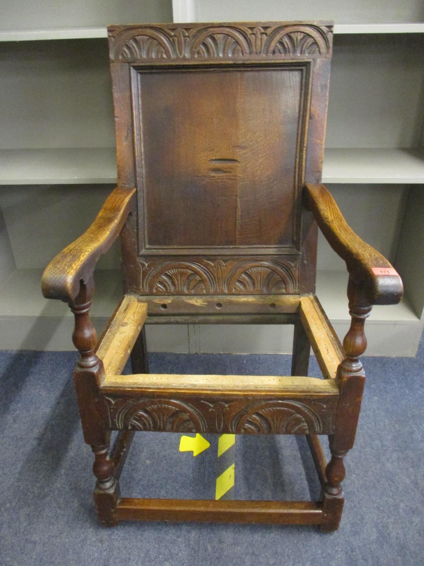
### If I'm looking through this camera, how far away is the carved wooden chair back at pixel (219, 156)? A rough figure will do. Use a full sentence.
The camera sees the carved wooden chair back at pixel (219, 156) at a depth of 149 cm.

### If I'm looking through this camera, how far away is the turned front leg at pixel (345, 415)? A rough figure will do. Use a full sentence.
The camera sees the turned front leg at pixel (345, 415) at a depth of 127 cm.

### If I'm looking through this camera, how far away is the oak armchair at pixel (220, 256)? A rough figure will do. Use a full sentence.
The camera sees the oak armchair at pixel (220, 256) at a depth of 154 cm.

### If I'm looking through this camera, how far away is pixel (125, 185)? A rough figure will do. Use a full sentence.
The camera sees pixel (125, 185) at a depth of 150 cm.

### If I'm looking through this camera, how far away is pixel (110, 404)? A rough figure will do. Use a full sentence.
The camera sees pixel (110, 404) at a depth of 128 cm.

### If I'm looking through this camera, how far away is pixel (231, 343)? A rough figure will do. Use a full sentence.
The camera sees pixel (231, 343) at a depth of 209 cm.

